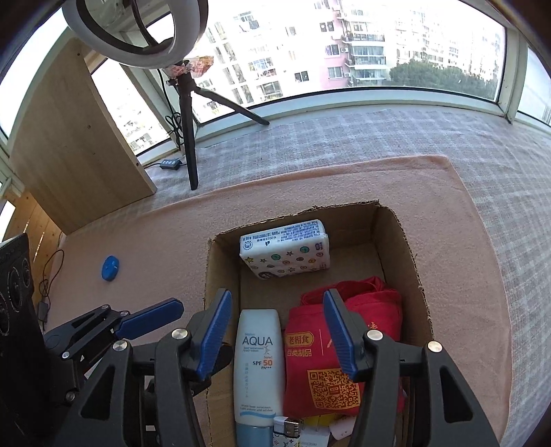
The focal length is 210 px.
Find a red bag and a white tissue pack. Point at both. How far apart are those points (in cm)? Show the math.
Red bag: at (318, 388), depth ≈ 12.4 cm
White tissue pack: at (293, 249), depth ≈ 17.6 cm
Offset in the image plane ≈ 10.1 cm
Depth offset = 17.6 - 12.4 = 5.2 cm
Distance = √(offset in the image plane² + depth offset²) = √(10.1² + 5.2²) = 11.4 cm
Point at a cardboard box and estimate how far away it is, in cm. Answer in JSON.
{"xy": [370, 244], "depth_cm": 21.1}
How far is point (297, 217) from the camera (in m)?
0.184
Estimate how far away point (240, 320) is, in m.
0.190
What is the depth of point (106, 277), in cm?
29.7
